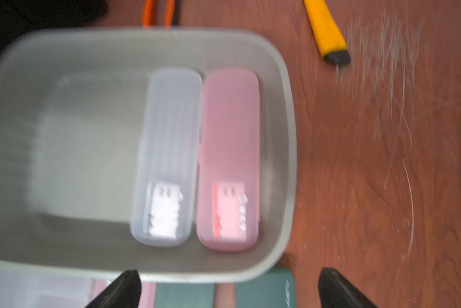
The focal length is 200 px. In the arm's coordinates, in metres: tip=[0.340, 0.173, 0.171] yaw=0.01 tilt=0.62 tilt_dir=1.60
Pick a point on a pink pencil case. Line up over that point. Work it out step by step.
Pink pencil case: pixel (227, 221)
Where the gripper would land: (234, 236)
Error right in the picture ≈ -0.009 m
Error up in the picture ≈ 0.015 m
Picture right, in the arm's axes = (cos(yaw), sin(yaw)) = (cos(0.01), sin(0.01)) = (1.000, 0.010)
Picture up, in the arm's axes = (-sin(yaw), cos(yaw)) = (-0.010, 1.000)
Move = error right × picture right + error up × picture up = -0.009 × (1.000, 0.010) + 0.015 × (-0.010, 1.000) = (-0.009, 0.015) m
New position = tip + move = (0.340, 0.173) + (-0.009, 0.015) = (0.331, 0.188) m
Length of the move = √((-0.009)² + 0.015²) = 0.017 m
Lined up before the move (within 0.02 m)? 0.017 < 0.02, so yes
